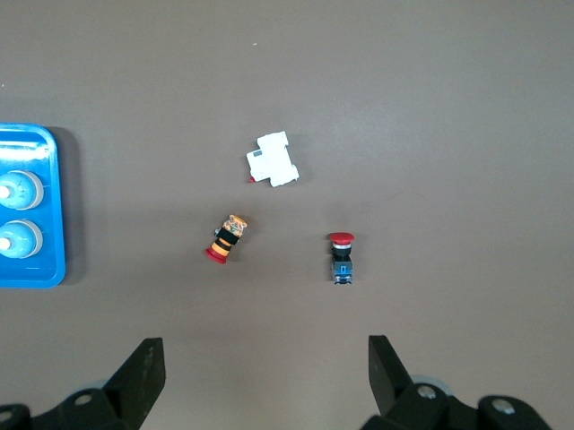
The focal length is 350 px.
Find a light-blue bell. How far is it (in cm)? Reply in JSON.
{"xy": [21, 187], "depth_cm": 53.5}
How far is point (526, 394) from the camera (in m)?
0.612
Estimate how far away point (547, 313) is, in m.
0.589
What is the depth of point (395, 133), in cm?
54.8
